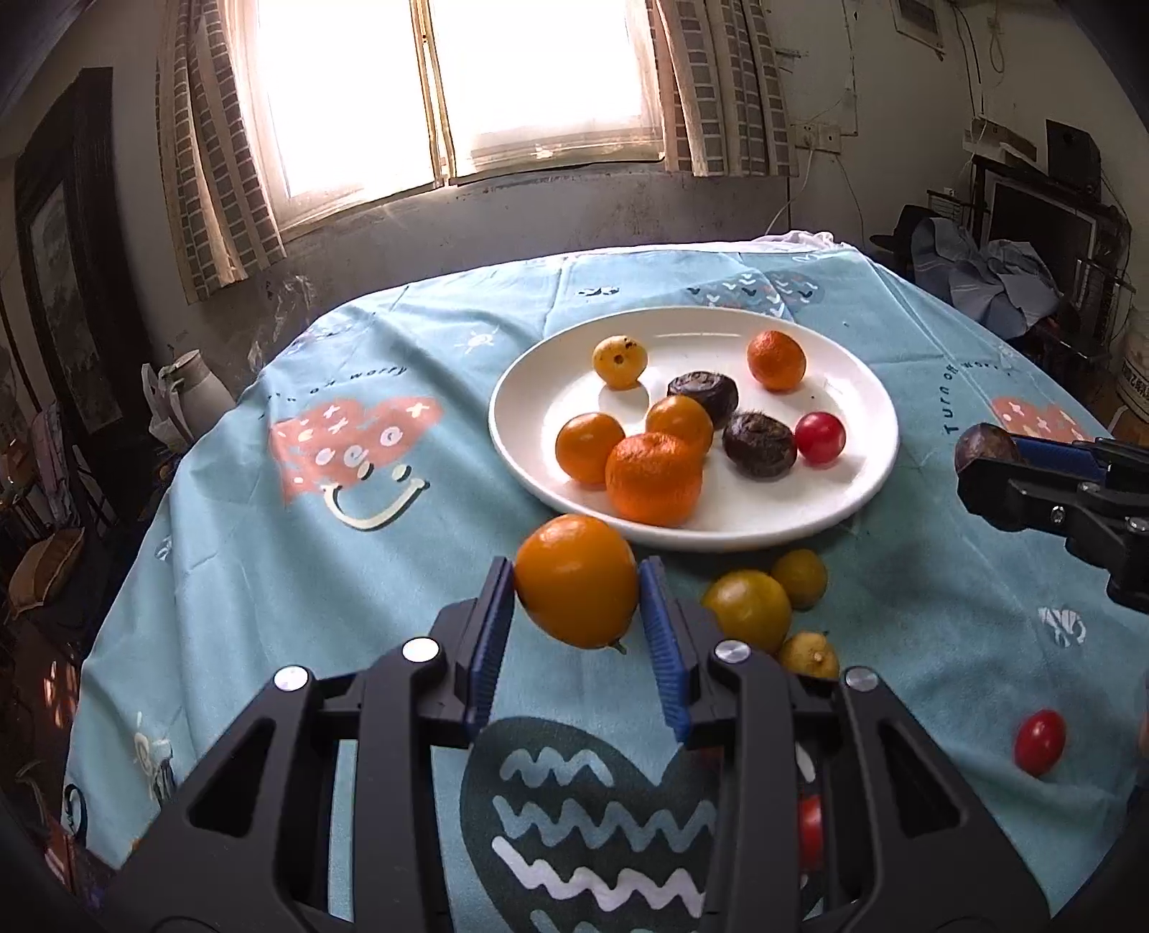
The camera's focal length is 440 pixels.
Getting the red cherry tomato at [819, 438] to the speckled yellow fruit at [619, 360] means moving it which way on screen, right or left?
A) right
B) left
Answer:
B
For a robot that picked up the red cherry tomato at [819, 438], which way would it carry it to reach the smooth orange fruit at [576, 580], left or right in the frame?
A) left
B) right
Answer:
A
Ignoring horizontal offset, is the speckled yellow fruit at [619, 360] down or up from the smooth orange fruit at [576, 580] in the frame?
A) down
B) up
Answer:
B
